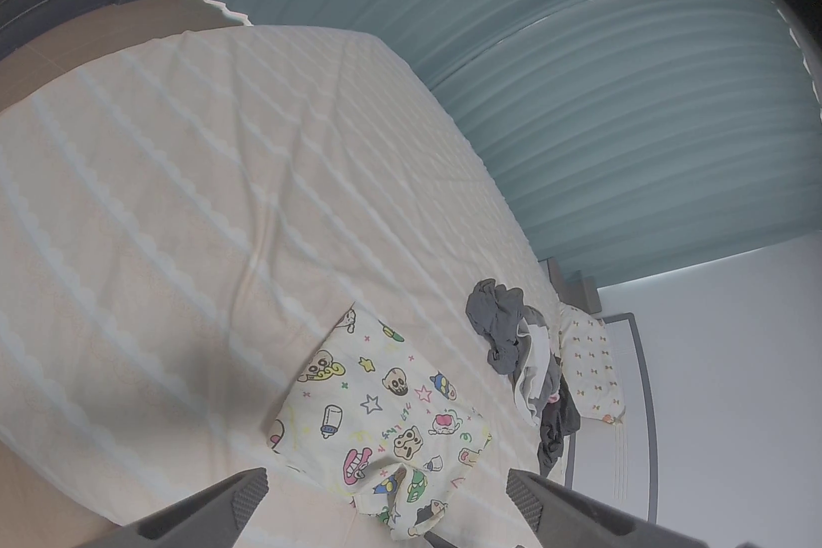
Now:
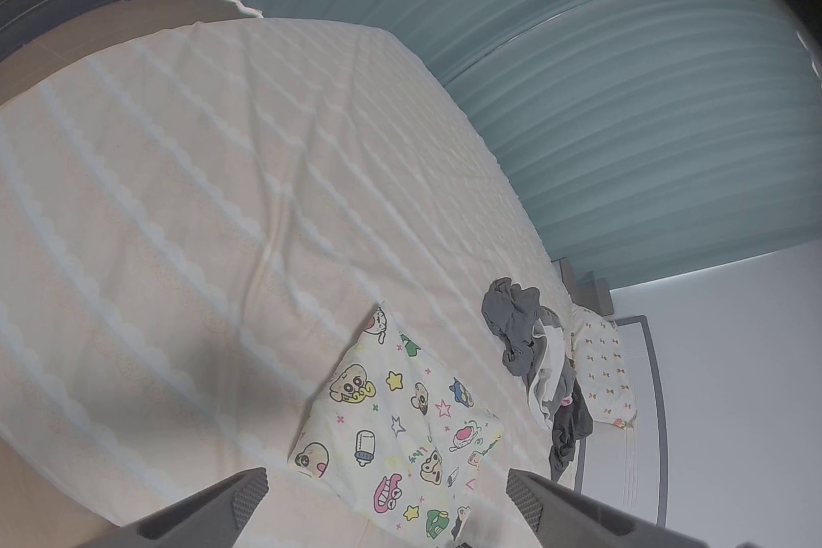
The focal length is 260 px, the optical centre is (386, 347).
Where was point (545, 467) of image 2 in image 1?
[534, 463]
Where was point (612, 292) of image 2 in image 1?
[600, 290]
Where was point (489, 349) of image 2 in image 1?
[473, 349]
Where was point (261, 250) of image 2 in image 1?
[247, 258]
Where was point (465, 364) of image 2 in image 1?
[449, 363]
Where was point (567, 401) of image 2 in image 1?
[555, 398]
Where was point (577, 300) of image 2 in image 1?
[564, 298]
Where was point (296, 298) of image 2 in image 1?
[281, 303]
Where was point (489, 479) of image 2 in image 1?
[478, 476]
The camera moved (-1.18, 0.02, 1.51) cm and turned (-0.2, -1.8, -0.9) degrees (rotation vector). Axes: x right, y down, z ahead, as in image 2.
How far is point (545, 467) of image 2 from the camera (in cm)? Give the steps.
Match in image 1: (534, 463)
Lens distortion: too large to triangulate
Estimated depth ≈ 70.3 cm
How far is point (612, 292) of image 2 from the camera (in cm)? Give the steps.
Match in image 1: (600, 290)
Lens distortion: too large to triangulate
Estimated depth ≈ 150.0 cm
